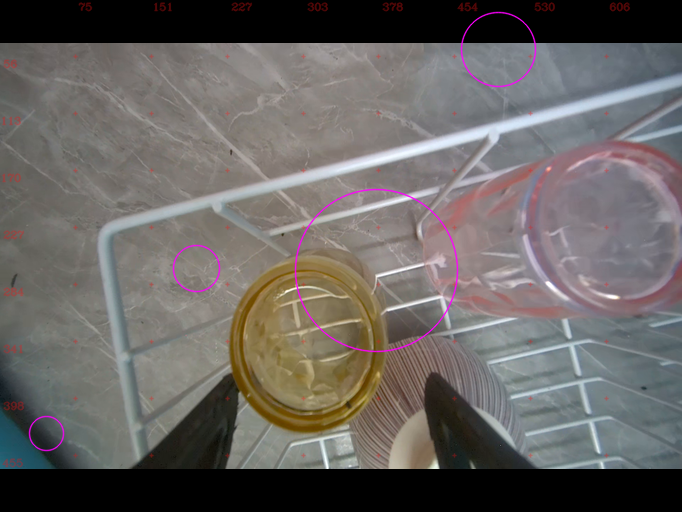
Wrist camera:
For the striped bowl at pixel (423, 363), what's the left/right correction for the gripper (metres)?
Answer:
0.058 m to the right
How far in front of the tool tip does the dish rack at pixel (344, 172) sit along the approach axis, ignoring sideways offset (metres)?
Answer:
0.035 m
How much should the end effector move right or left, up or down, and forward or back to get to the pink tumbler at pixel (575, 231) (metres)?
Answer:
0.091 m to the right, 0.055 m up and 0.020 m forward
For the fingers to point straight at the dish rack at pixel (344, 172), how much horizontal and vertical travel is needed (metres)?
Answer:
0.006 m to the right and 0.072 m up
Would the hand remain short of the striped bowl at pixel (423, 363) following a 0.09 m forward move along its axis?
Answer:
no
